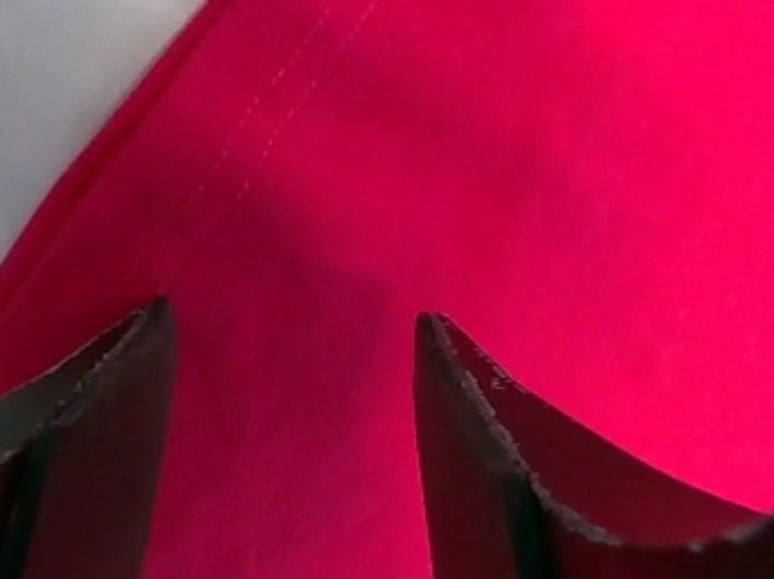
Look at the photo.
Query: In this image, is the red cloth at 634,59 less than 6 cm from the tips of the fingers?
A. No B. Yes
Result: A. No
